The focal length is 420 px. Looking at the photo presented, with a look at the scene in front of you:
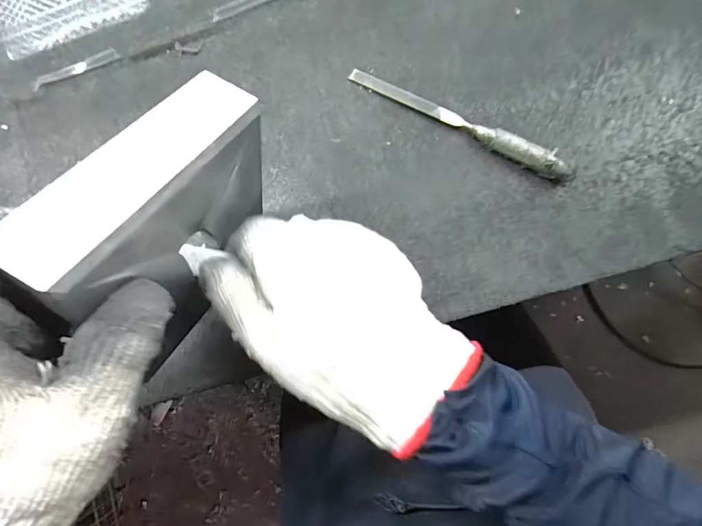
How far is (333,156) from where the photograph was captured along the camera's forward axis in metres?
0.32

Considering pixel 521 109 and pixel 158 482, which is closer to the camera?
pixel 521 109

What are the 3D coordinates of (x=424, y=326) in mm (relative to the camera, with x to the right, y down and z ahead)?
(40, 34, 229)

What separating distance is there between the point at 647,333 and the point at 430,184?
43.55 inches

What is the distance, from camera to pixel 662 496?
20.0cm

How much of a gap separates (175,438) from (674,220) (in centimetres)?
110.0

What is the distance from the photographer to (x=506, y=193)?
313 mm

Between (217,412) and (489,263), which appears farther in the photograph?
(217,412)

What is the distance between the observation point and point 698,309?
1.01m

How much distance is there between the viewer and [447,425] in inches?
7.40

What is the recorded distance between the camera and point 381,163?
12.54 inches

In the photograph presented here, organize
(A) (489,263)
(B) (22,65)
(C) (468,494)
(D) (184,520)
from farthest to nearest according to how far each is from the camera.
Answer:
(D) (184,520) → (B) (22,65) → (A) (489,263) → (C) (468,494)

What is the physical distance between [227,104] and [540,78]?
239 millimetres

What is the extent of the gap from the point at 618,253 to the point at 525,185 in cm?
8.0

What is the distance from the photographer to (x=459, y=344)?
22.4 centimetres

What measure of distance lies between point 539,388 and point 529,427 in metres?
0.26

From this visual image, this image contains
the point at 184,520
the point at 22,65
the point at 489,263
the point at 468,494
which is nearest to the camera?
the point at 468,494

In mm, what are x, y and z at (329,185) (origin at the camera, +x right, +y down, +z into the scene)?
(-17, -60, 322)

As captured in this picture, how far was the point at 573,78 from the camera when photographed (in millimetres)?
317

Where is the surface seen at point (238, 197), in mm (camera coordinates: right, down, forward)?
(-63, -37, 233)

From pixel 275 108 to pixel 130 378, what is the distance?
0.23m

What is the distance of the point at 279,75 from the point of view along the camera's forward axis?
0.33 metres

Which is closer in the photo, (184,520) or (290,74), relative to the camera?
(290,74)
